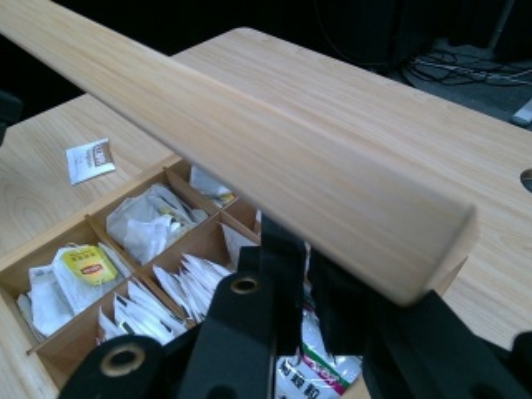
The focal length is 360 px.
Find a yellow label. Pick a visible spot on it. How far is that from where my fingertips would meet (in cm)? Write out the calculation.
Where the fingertips would meet: pixel (300, 220), depth ≈ 11.2 cm
Yellow label: pixel (87, 261), depth ≈ 24.7 cm
Ahead = object depth − fingertip depth = 24.7 − 11.2 = 13.5 cm
Right of the fingertips ≈ -13.6 cm
Down from the fingertips ≈ 3.6 cm
Distance = √(ahead² + right² + down²) = √(13.5² + (-13.6)² + 3.6²) = 19.5 cm
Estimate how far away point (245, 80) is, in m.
0.534
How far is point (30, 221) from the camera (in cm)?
35.8
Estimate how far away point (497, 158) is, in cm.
40.1
